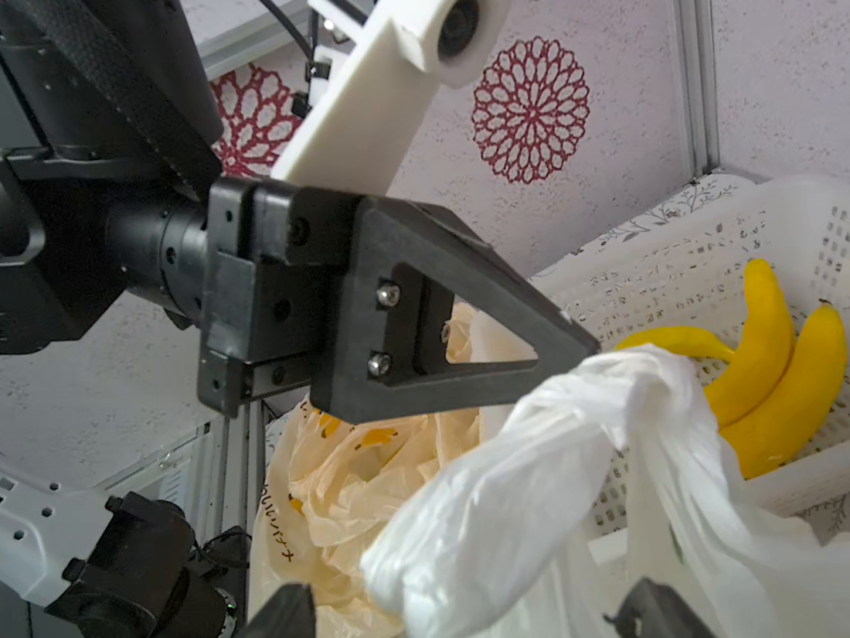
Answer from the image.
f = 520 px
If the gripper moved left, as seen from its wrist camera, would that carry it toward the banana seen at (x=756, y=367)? No
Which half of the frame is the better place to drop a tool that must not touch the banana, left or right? Left
